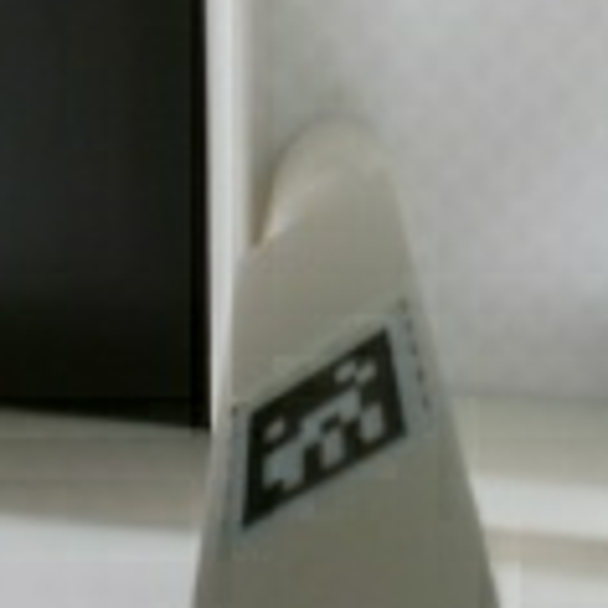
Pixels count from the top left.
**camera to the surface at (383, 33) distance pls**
The camera sees the surface at (383, 33) at a depth of 17.7 centimetres.

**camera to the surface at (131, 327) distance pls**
The camera sees the surface at (131, 327) at a depth of 19.1 centimetres.

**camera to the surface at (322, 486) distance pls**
The camera sees the surface at (322, 486) at a depth of 9.2 centimetres.

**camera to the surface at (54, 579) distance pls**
The camera sees the surface at (54, 579) at a depth of 17.0 centimetres.

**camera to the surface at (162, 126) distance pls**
The camera sees the surface at (162, 126) at a depth of 18.2 centimetres.

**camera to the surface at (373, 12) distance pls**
The camera sees the surface at (373, 12) at a depth of 17.7 centimetres.

